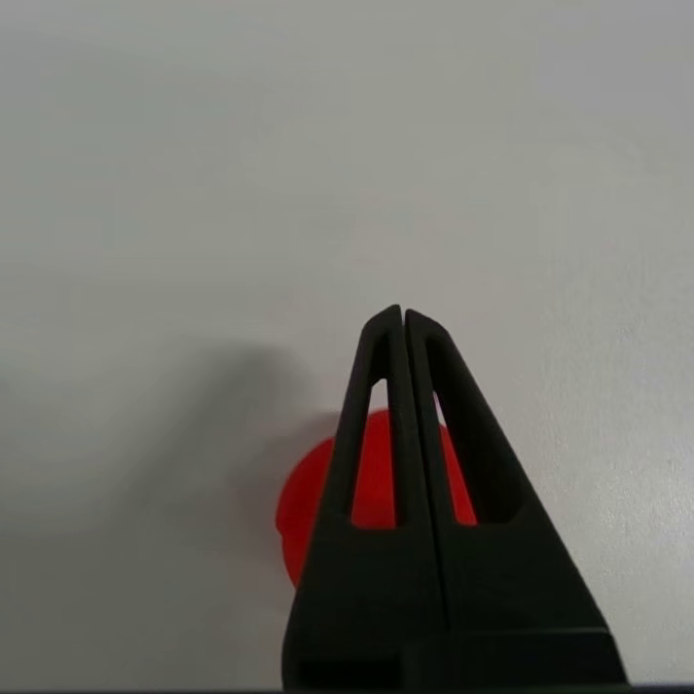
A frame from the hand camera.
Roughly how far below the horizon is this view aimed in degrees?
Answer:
about 78°
